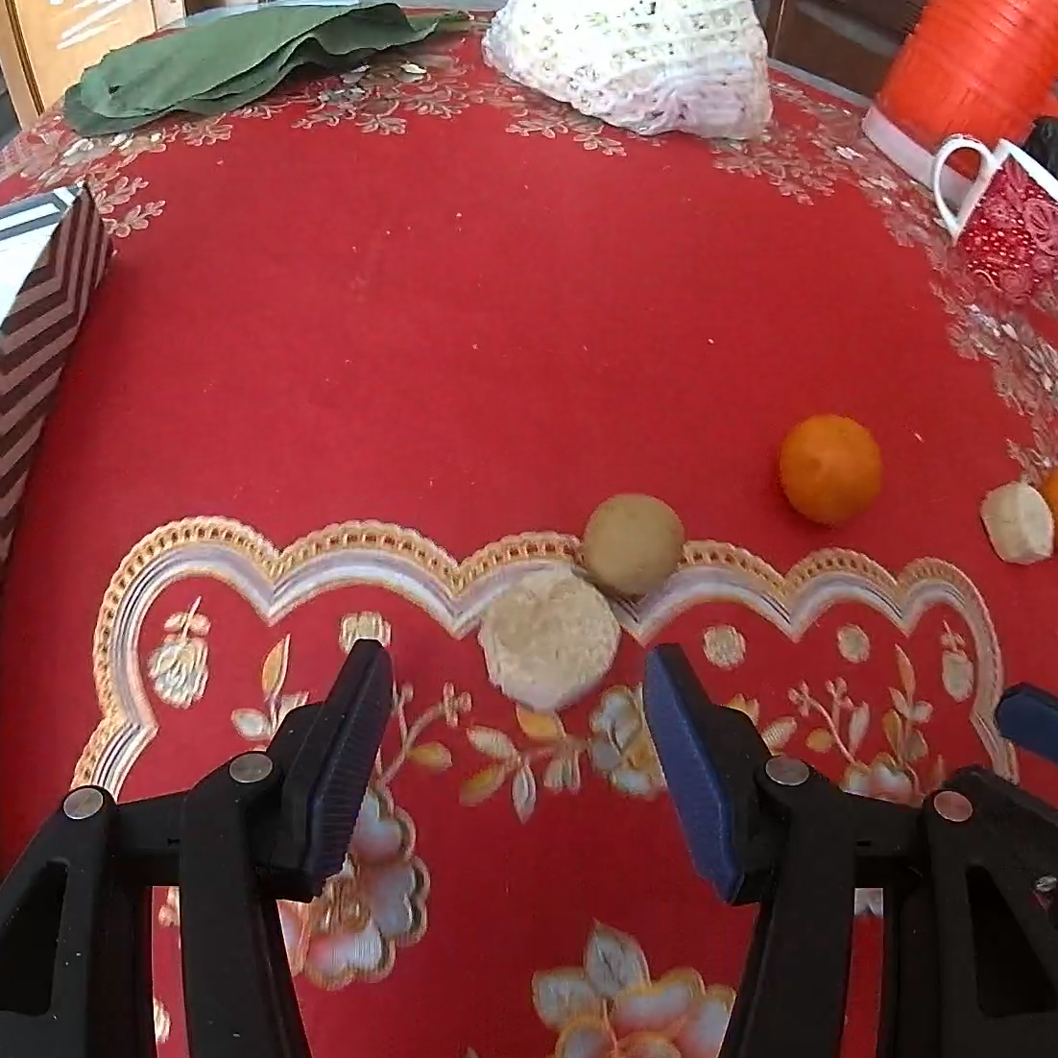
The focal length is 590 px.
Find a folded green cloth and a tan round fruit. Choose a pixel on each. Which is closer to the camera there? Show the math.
Folded green cloth: pixel (254, 68), depth ≈ 23.1 cm
Tan round fruit: pixel (634, 543), depth ≈ 13.1 cm
Depths: 13.1 < 23.1
Closer: tan round fruit
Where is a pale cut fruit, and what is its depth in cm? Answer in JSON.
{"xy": [547, 649], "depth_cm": 12.2}
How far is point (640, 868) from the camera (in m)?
0.117
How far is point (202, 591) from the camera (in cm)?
13.2
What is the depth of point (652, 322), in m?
0.192
